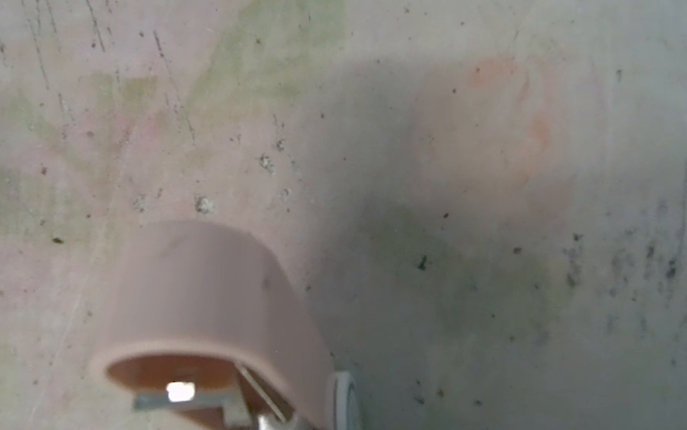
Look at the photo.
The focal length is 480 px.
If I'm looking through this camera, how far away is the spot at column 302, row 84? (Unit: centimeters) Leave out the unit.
13.0
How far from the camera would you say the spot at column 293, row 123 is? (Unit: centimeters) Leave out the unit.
12.9
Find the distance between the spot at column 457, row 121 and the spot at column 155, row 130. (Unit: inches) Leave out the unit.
3.2
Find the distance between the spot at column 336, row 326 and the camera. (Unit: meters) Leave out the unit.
0.123
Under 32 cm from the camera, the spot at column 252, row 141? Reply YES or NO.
YES
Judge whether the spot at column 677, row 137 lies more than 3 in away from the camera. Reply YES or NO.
YES
